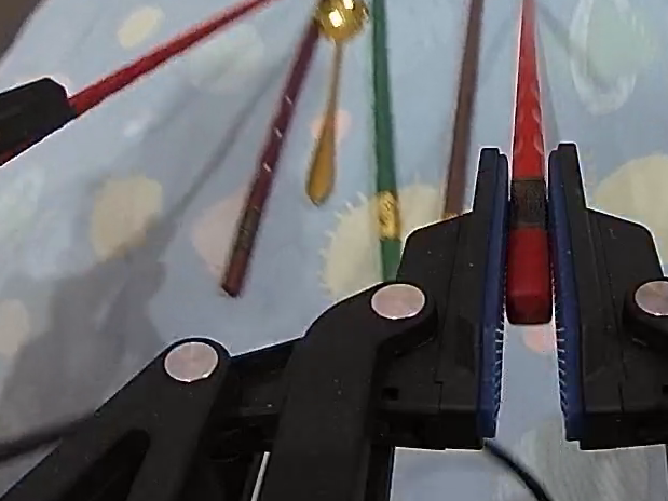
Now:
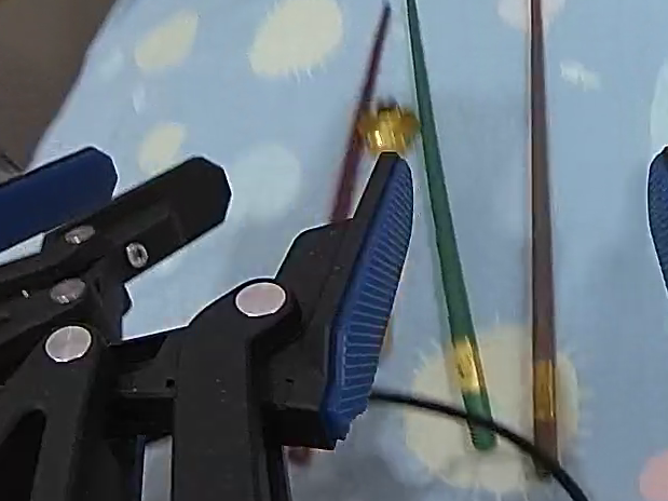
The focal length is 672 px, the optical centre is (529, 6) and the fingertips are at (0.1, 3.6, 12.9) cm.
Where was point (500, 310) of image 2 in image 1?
[421, 171]
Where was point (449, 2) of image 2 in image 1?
out of view
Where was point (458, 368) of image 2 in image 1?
[379, 217]
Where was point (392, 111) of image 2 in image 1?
[349, 2]
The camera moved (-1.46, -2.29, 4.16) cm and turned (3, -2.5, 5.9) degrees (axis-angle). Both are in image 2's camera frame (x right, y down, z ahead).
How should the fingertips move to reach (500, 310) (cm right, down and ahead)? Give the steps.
Match in image 1: (421, 171)
Lens distortion: too large to triangulate
Depth ~ 22.1 cm
Right of the camera ~ -1.1 cm
Down from the camera ~ 10.8 cm
Offset = (right, down, depth) - fingertips = (-1.1, 10.8, 22.1) - (0.1, 3.6, 12.9) = (-1.2, 7.2, 9.2) cm
Between the fingers? no
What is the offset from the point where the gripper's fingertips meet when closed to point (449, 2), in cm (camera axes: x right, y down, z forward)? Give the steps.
Match in image 1: out of view, so can't triangulate
Depth ~ 34.9 cm
Right of the camera = (x - centre x) * depth / focal length = (449 - 529) * 34.9 / 672 = -4.2 cm
Down from the camera = (y - centre y) * depth / focal length = (2 - 6) * 34.9 / 672 = -0.2 cm
Offset = (right, down, depth) - fingertips = (-4.2, -0.2, 34.9) - (0.1, 3.6, 12.9) = (-4.3, -3.8, 22.0) cm
Between the fingers? no
